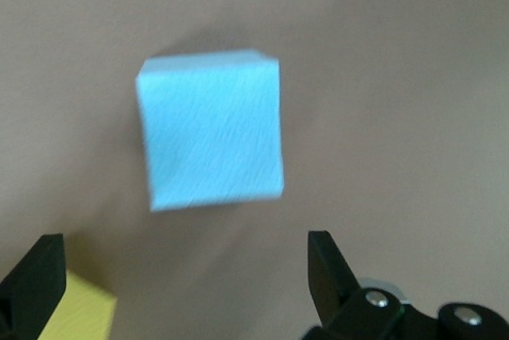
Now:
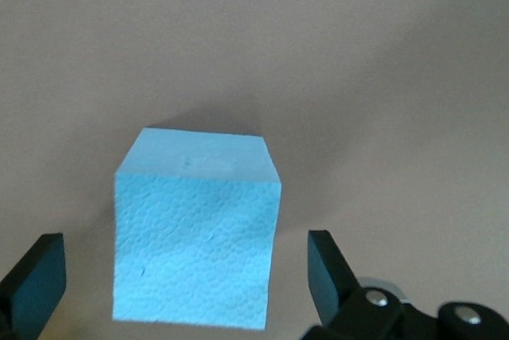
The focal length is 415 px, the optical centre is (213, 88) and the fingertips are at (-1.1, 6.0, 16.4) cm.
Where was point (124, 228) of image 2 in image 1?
[151, 123]
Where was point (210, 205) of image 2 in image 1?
[222, 92]
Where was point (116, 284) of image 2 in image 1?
[152, 176]
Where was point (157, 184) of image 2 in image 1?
[174, 80]
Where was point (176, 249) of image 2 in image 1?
[199, 136]
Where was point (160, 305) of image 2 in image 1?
[193, 187]
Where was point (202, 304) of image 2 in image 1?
[228, 179]
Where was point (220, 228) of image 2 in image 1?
[233, 110]
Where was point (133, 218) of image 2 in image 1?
[158, 114]
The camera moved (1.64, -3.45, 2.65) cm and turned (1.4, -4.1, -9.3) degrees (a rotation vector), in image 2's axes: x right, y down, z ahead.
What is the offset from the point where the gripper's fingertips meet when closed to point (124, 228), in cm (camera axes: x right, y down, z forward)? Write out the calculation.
In image 1: (151, 123)
Lens distortion: small
Without the rotation = (151, 123) rotated by (-1.4, 4.1, 9.3) degrees = (175, 125)
Parallax in y = 125 - 228 = -103 px
Pixels from centre = 125 - 88 = 37 px
Depth = (focal length * move down - pixels from centre * move ahead) / parallax = (415 * (-3.45) - 37 * 2.65) / (-103) = (-1431.75 - 98.05) / (-103) = -1529.8 / (-103) = 14.9 cm
Right of the camera = (x - centre x) * depth / focal length = (124 - 213) * 14.9 / 415 = -3.2 cm
Down from the camera = (y - centre y) * depth / focal length = (228 - 88) * 14.9 / 415 = 5.0 cm
Offset = (right, down, depth) - fingertips = (-3.2, 5.0, 14.9) - (-1.1, 6.0, 16.4) = (-2.1, -1.0, -1.5) cm
Between the fingers? maybe
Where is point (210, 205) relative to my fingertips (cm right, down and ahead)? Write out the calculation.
In image 1: (222, 92)
Lens distortion: small
Without the rotation = (222, 92) rotated by (-1.4, 4.1, 9.3) degrees = (250, 106)
Parallax in y = 106 - 205 = -99 px
Pixels from centre = 106 - 88 = 18 px
Depth = (focal length * move down - pixels from centre * move ahead) / parallax = (415 * (-3.45) - 18 * 2.65) / (-99) = (-1431.75 - 47.7) / (-99) = -1479.45 / (-99) = 14.9 cm
Right of the camera = (x - centre x) * depth / focal length = (210 - 213) * 14.9 / 415 = -0.1 cm
Down from the camera = (y - centre y) * depth / focal length = (205 - 88) * 14.9 / 415 = 4.2 cm
Offset = (right, down, depth) - fingertips = (-0.1, 4.2, 14.9) - (-1.1, 6.0, 16.4) = (1.0, -1.8, -1.5) cm
Between the fingers? no
